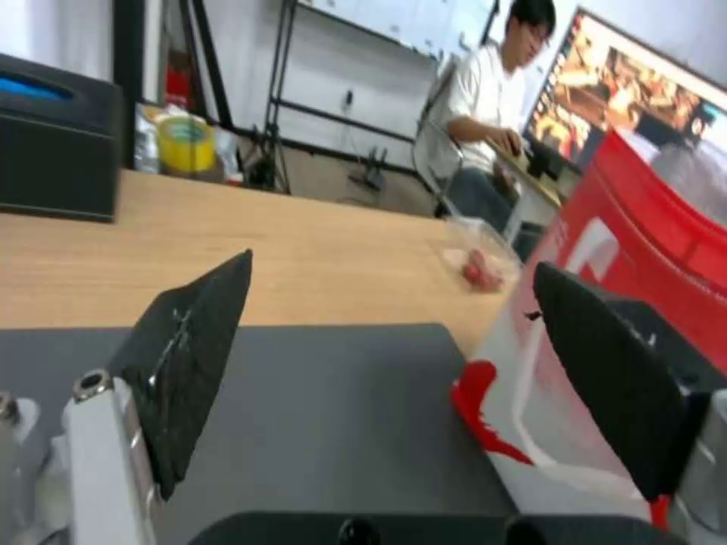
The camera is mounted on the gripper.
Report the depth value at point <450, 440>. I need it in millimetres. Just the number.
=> 430
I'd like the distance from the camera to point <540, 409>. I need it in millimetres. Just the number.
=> 330
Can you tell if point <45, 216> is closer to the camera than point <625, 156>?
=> no
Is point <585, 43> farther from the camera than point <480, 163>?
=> no
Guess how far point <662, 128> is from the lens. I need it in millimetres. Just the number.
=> 1233
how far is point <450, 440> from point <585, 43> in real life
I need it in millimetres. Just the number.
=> 1312
